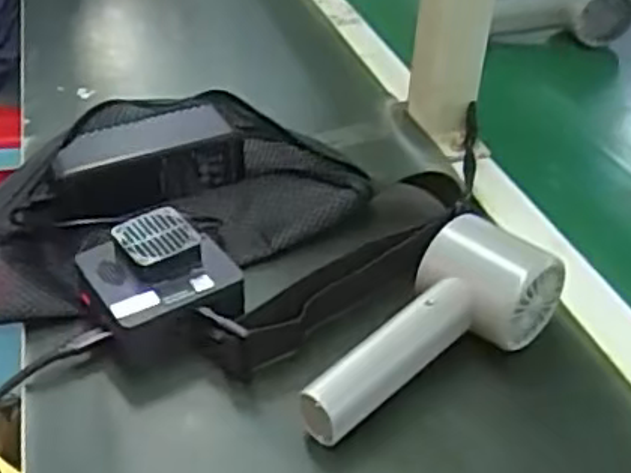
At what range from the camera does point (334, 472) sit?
403 millimetres

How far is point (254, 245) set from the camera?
0.544 metres

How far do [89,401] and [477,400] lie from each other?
0.663ft

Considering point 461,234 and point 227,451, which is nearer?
point 227,451

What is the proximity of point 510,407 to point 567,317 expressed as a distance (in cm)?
7.2

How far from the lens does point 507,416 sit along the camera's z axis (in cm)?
43.2

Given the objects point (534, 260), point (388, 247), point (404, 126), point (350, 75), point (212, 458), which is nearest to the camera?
point (212, 458)

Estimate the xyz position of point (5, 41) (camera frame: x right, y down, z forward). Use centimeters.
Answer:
(-45.7, -29.0, 121.0)

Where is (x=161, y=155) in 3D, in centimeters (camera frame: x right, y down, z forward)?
(-10.1, -5.4, 55.1)

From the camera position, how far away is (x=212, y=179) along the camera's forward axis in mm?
579

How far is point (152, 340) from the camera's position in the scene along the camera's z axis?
0.463 metres

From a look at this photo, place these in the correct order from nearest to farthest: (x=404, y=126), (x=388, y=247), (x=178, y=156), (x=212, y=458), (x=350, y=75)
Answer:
(x=212, y=458)
(x=388, y=247)
(x=178, y=156)
(x=404, y=126)
(x=350, y=75)

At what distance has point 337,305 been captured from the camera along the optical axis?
48.8 cm

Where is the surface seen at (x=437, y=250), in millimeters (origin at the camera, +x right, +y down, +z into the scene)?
(64, 7, 466)

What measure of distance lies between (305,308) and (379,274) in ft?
0.176

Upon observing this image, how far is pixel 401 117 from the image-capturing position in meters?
0.677

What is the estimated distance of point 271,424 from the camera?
17.08 inches

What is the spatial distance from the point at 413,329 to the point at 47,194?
277mm

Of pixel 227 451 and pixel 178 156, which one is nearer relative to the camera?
pixel 227 451

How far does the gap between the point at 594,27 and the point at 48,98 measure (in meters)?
0.501

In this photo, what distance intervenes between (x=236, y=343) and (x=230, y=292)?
0.029 meters

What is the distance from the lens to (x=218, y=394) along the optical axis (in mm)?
449

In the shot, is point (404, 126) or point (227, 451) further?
point (404, 126)
